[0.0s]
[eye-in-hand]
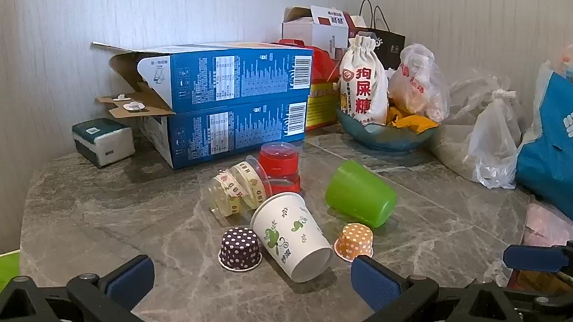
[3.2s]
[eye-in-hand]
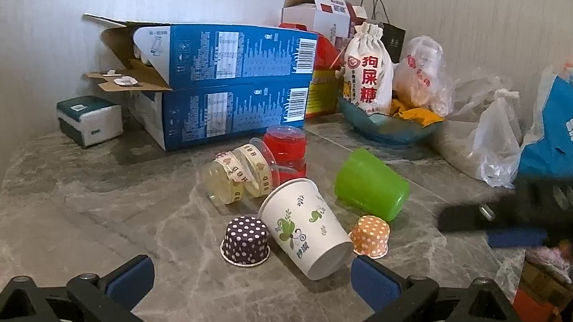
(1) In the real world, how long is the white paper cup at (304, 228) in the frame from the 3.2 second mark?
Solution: approx. 0.098 m
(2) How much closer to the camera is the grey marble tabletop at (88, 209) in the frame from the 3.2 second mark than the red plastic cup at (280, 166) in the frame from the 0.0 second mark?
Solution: 0.086 m
